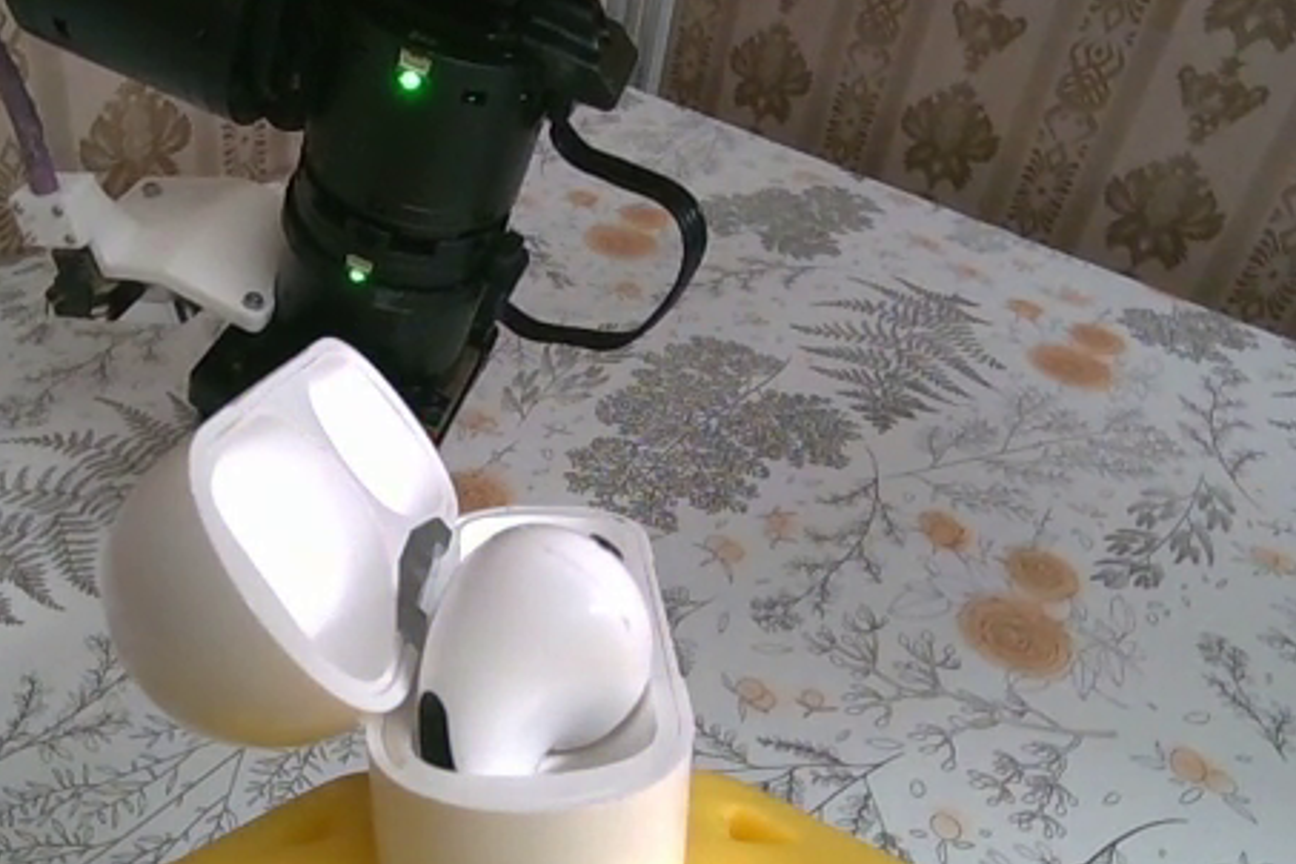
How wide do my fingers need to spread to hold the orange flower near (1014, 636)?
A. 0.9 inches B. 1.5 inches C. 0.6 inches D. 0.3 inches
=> B.
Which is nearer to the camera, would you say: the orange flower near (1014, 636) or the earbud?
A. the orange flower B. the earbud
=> B.
